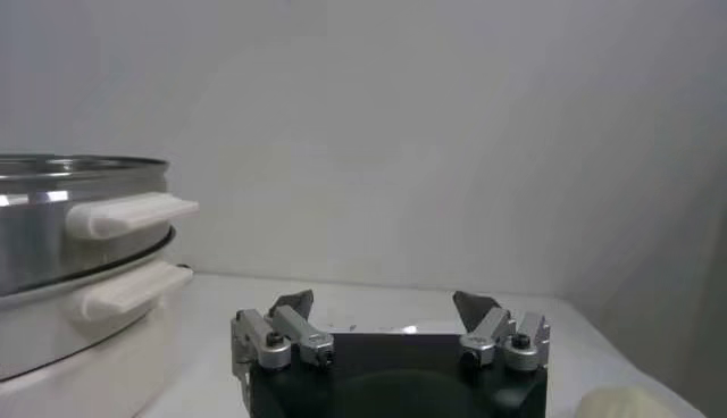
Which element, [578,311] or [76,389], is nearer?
[76,389]

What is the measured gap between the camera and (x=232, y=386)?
38.1 centimetres

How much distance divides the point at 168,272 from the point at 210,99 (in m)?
0.398

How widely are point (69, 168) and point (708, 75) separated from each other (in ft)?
2.754

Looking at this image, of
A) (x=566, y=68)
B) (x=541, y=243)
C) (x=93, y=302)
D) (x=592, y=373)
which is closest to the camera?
(x=93, y=302)

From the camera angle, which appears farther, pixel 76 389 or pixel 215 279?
pixel 215 279

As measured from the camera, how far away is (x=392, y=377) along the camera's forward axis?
0.135m

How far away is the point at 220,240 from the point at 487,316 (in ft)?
1.924

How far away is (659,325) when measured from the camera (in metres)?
0.613

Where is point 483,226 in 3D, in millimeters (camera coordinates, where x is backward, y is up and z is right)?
(-610, -26, 190)

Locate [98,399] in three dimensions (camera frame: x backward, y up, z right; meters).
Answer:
(-0.288, -0.147, -0.211)

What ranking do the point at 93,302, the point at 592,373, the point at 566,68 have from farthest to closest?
the point at 566,68
the point at 592,373
the point at 93,302

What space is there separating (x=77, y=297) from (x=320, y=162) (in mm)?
412

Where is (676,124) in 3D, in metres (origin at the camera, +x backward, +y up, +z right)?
(-0.548, 0.128, 0.459)

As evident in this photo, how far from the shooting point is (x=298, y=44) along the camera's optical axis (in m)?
0.591

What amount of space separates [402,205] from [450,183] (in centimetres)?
8.5

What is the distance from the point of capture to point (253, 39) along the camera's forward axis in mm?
598

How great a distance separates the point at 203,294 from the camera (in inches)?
23.40

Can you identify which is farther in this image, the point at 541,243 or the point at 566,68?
the point at 541,243

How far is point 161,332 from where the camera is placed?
14.17 inches

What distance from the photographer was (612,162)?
56.8cm

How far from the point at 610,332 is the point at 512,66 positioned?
1.542 feet

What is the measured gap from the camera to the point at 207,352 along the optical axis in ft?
1.435
